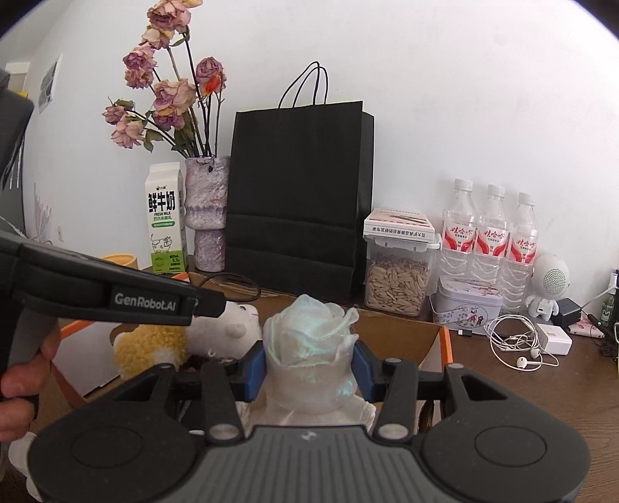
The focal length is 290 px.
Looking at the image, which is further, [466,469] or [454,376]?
[454,376]

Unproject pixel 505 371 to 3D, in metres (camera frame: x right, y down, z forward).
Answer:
(0.247, 0.116, 0.290)

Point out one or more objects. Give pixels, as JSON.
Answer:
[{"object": "crumpled clear plastic bag", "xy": [309, 348]}]

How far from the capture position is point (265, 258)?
20.16 inches

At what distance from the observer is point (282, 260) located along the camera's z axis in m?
0.499

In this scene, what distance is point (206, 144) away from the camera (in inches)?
18.83

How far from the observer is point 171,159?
2.220 ft

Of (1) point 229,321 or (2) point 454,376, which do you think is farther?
(1) point 229,321

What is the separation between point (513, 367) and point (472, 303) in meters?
0.115

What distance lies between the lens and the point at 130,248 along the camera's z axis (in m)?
0.858

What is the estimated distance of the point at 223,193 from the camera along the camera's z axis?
523mm

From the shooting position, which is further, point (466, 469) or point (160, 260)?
point (160, 260)

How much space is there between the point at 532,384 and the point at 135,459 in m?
0.392

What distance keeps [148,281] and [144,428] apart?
0.065 metres

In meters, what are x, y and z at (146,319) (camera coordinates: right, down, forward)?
(-0.066, 0.016, 0.102)

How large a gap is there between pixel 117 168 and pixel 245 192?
670 millimetres

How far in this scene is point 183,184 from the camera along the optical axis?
53.7 cm

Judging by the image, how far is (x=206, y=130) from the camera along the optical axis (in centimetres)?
45.5
